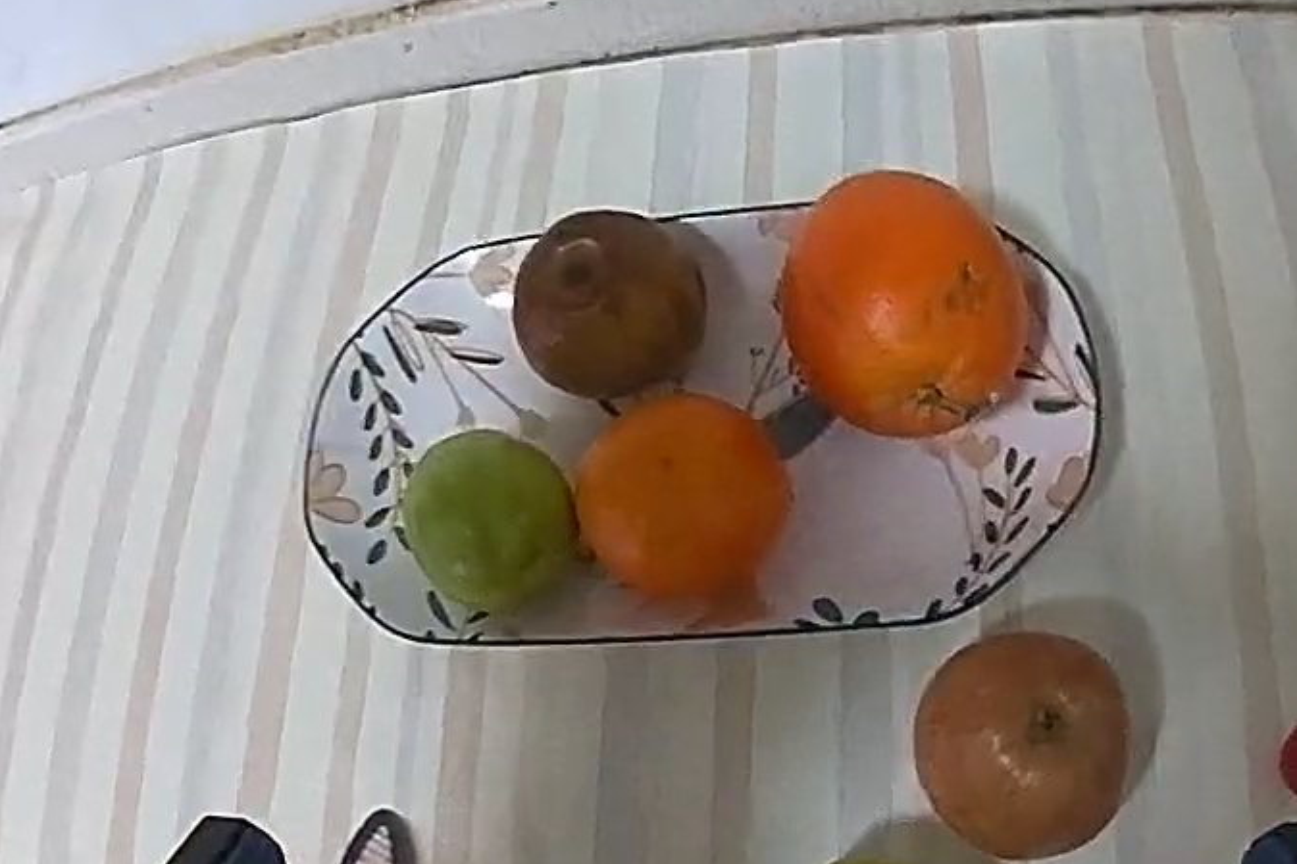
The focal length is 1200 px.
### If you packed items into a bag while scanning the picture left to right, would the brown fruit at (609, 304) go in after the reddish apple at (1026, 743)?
No.

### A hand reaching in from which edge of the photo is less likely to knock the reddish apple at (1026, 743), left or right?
Left.

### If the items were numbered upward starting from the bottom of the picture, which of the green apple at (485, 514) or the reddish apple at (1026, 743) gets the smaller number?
The reddish apple.

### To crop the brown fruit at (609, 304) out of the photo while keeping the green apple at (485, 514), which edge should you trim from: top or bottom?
Top.

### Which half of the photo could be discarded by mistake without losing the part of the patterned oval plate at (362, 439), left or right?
Right.

